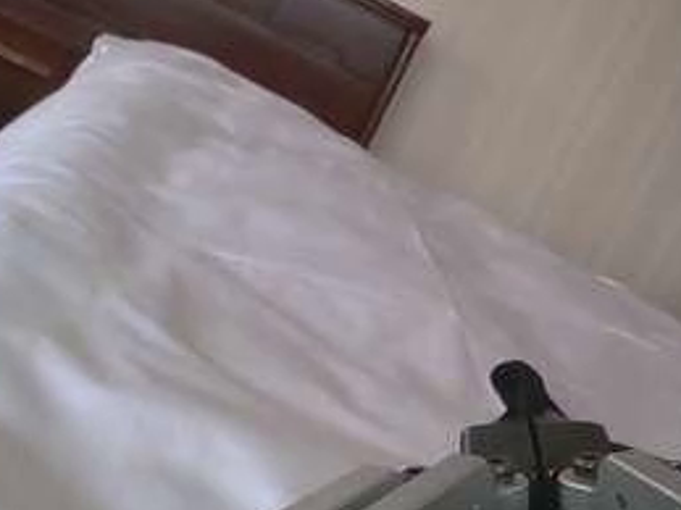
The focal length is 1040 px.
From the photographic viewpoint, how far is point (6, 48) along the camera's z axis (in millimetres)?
1383

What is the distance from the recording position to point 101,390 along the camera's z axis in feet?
1.25

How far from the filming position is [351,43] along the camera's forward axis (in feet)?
9.53

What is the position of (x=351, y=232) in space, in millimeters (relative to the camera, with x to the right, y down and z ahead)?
(10, -18, 814)

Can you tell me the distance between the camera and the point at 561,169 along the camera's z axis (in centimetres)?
354.5

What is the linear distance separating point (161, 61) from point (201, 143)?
39.3 cm

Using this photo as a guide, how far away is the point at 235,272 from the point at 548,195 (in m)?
3.05

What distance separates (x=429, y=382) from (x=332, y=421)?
121 millimetres

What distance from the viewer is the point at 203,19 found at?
2.86 meters

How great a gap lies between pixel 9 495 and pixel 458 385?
1.031ft

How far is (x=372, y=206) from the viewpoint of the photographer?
0.96 meters

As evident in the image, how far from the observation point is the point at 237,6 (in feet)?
9.37

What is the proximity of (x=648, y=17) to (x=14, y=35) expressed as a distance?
2.57 meters

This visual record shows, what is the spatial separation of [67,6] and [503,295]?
7.268ft

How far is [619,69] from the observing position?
3.47m

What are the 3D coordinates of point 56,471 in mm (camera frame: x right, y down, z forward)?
(-84, 64, 326)

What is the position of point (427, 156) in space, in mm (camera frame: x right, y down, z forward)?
(301, -336, 3500)

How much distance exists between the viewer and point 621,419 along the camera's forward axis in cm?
69.5
